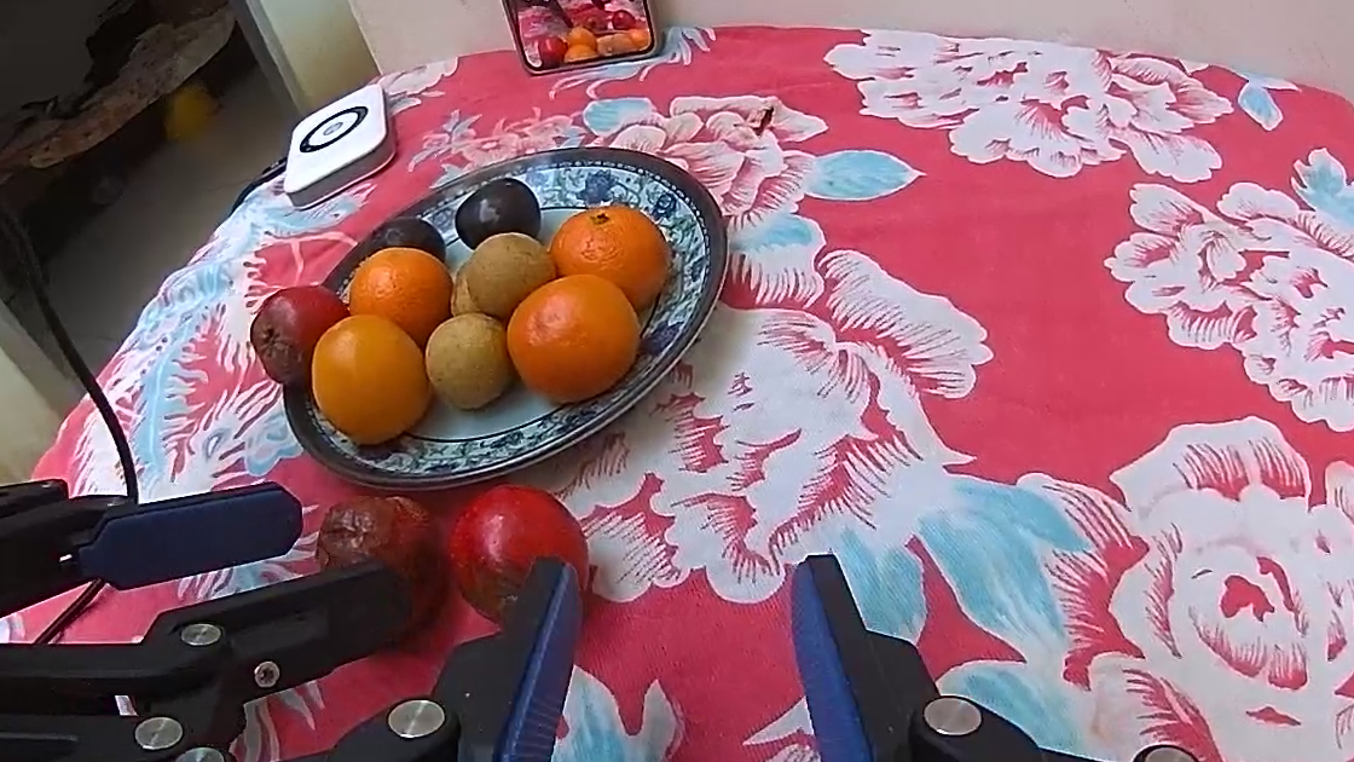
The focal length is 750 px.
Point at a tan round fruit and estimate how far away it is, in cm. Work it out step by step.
Position in the image: (469, 367)
Edges: (459, 315), (476, 409)
Apparent span = √((476 - 459)² + (409 - 315)²) = 96 px
Actual span ≈ 2.6 cm
Distance from the camera = focal length · actual span / apparent span = 750 · 2.6 / 96 = 20.3 cm
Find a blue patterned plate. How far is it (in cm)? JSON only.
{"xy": [449, 449], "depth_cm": 19.6}
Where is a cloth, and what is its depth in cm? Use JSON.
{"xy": [1114, 362], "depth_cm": 17.4}
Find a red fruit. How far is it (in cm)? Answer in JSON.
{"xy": [509, 525], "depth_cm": 14.7}
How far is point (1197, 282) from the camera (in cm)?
18.6
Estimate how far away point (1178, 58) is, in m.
0.27
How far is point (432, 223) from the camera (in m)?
0.27
